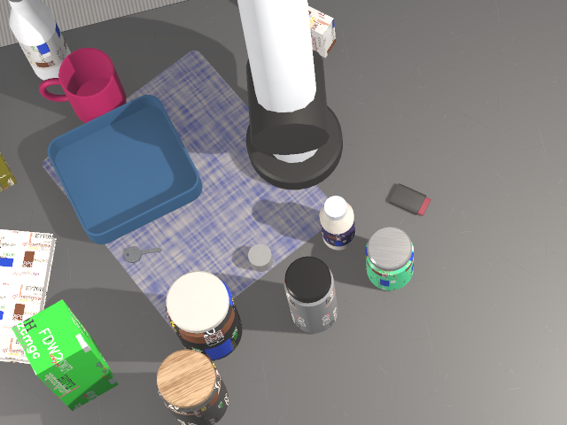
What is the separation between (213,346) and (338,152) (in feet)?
1.091

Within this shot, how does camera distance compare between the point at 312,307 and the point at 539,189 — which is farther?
the point at 539,189

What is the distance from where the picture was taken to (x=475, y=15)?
209.3 cm

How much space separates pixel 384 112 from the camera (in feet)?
6.733

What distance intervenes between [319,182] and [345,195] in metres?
0.041

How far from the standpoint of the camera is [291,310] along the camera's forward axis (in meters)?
1.898

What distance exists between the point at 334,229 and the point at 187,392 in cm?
29.8

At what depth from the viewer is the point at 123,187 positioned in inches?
80.30

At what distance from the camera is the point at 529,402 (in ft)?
6.212

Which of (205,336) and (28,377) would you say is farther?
(28,377)

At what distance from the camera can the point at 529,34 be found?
207.7 centimetres

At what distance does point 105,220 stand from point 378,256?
15.88 inches

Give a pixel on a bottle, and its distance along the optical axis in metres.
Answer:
[337, 223], 1.903 metres

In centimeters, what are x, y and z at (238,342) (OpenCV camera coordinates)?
(-6.0, 17.5, 194.2)

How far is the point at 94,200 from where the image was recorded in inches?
80.16

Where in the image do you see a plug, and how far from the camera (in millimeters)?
[410,200], 1992 millimeters

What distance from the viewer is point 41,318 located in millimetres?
1769

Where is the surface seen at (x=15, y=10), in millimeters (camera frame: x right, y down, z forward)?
(-360, -272, 1937)
